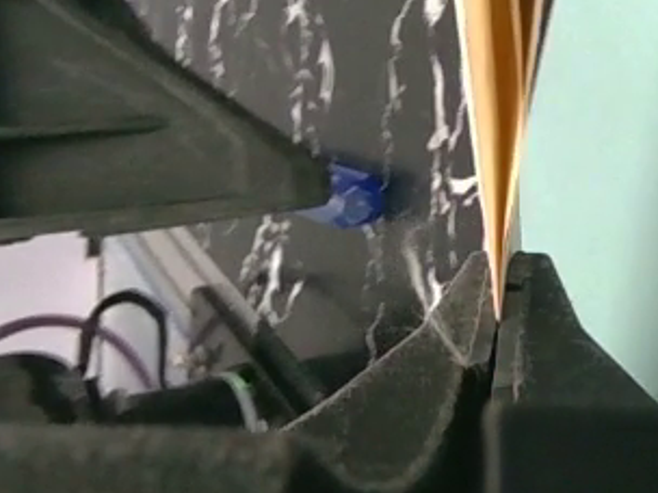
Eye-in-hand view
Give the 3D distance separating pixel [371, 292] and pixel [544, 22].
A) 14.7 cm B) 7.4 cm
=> A
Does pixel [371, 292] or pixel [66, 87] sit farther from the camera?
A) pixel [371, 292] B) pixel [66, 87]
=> A
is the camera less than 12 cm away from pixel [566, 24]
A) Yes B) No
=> B
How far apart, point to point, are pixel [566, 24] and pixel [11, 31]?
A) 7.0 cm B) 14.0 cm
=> B
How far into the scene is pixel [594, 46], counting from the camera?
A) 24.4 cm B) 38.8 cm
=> A
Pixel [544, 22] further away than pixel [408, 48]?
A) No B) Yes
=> A
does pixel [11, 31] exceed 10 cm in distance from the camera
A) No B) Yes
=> B
